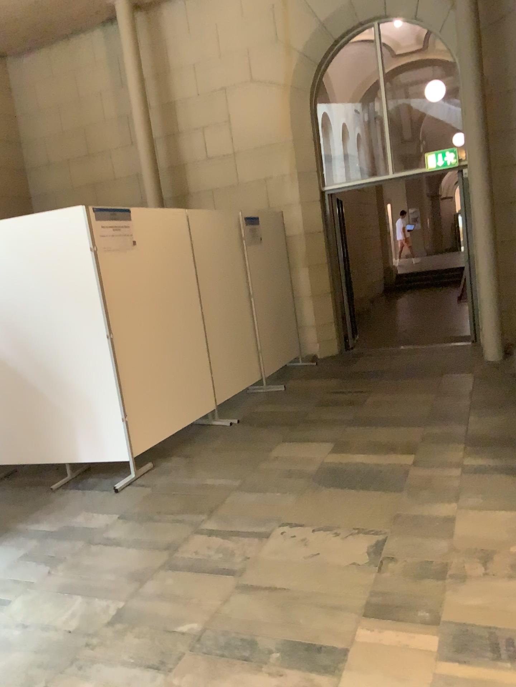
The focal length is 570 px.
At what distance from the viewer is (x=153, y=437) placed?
4.36m

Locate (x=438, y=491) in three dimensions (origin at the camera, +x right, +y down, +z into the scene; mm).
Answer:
(1016, 851, 3229)

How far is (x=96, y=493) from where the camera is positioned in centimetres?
388

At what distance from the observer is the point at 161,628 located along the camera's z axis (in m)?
2.33

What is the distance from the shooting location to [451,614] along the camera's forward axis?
218cm

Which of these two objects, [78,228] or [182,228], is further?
[182,228]

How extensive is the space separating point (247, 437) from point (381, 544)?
2.00 meters

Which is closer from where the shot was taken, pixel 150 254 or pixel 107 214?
pixel 107 214

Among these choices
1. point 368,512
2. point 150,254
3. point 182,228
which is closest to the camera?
point 368,512

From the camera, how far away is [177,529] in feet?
10.5

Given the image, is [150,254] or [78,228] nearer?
[78,228]

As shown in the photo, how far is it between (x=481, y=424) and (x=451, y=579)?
197 centimetres

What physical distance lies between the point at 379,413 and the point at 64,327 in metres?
2.56

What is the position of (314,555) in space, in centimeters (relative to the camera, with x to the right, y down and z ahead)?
(27, 103, 273)

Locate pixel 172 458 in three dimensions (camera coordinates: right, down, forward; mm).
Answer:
(-667, 902, 4363)

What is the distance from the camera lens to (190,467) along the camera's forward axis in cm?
415

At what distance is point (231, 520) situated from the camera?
10.5 feet

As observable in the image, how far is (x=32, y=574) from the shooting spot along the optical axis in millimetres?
2934

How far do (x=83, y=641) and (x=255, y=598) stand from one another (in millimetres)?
723

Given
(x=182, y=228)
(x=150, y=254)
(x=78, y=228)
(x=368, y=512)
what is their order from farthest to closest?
(x=182, y=228) → (x=150, y=254) → (x=78, y=228) → (x=368, y=512)

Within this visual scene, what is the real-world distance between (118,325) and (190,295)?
3.12ft

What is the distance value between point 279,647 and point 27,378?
288 cm

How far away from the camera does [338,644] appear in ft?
6.90
